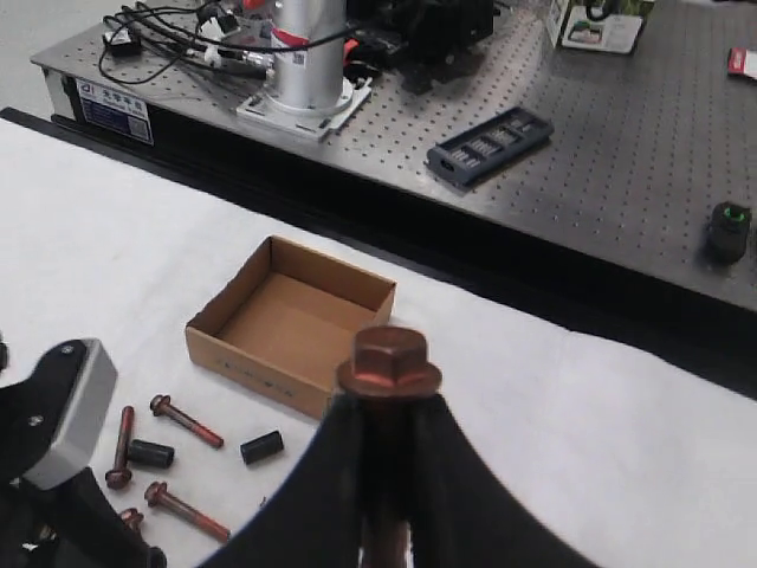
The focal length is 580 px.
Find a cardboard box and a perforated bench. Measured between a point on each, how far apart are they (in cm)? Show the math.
Cardboard box: at (254, 366), depth ≈ 52.6 cm
Perforated bench: at (614, 176), depth ≈ 76.6 cm
Difference across the image ≈ 46.9 cm
Depth difference = 76.6 - 52.6 = 24.0 cm
Total distance = sqrt(difference across the image^2 + depth difference^2) = sqrt(46.9^2 + 24.0^2) = 52.7 cm
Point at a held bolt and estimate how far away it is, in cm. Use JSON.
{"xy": [388, 360], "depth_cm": 9.9}
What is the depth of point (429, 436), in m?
0.089
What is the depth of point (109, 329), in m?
0.590
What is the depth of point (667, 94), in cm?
94.0
